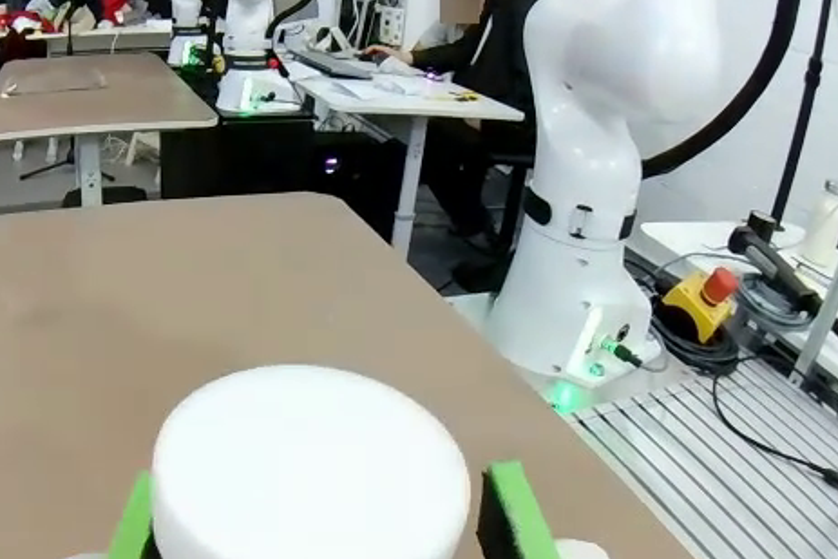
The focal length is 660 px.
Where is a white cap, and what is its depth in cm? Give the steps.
Position in the image: (310, 503)
Edges: (154, 502), (467, 502)
Size in the image = 467 - 154 = 313 px
Actual size ~ 5.1 cm
Depth = focal length * actual size / size in the image = 660 * 5.1 / 313 = 10.8 cm
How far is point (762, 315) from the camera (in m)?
0.760
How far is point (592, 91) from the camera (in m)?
0.543
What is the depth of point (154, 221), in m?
0.617
